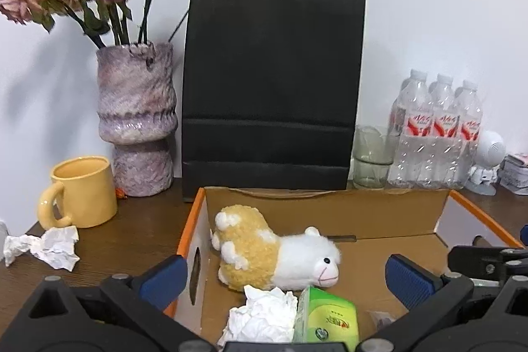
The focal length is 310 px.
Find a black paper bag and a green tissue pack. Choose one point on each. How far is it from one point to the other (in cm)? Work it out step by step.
Black paper bag: pixel (271, 89), depth ≈ 42.7 cm
Green tissue pack: pixel (328, 320), depth ≈ 22.9 cm
Offset in the image plane ≈ 24.7 cm
Depth offset = 42.7 - 22.9 = 19.8 cm
Distance = √(offset in the image plane² + depth offset²) = √(24.7² + 19.8²) = 31.7 cm
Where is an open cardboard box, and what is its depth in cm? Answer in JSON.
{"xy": [322, 203], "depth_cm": 37.1}
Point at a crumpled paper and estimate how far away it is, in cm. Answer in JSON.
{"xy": [42, 247], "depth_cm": 28.5}
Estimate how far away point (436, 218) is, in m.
0.404
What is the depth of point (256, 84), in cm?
42.3
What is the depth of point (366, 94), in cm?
55.7
